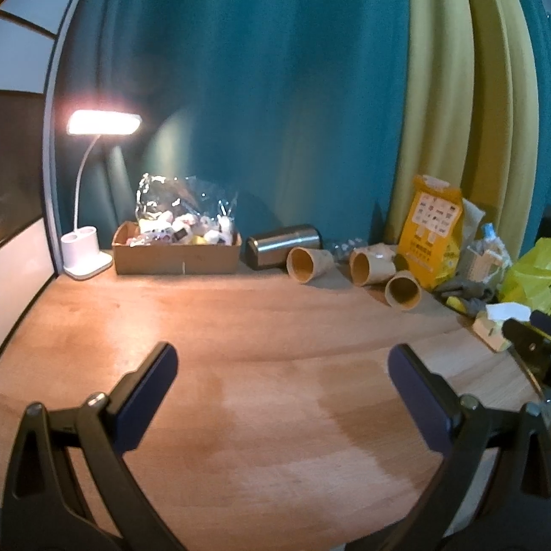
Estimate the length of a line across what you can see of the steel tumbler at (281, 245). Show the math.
Real span ≈ 7.3 cm
Opposite edges: (276, 229), (286, 261)
Apparent span = √((286 - 276)² + (261 - 229)²) = 34 px
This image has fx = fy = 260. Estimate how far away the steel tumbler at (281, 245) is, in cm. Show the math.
Distance = focal length × real span / apparent span = 260 × 7.3 / 34 = 55.8 cm
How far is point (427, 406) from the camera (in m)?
0.074
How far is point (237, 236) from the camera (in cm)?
53.0
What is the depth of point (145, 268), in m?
0.454
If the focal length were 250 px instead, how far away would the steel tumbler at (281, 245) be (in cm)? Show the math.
Distance = focal length × real span / apparent span = 250 × 7.3 / 34 = 53.7 cm
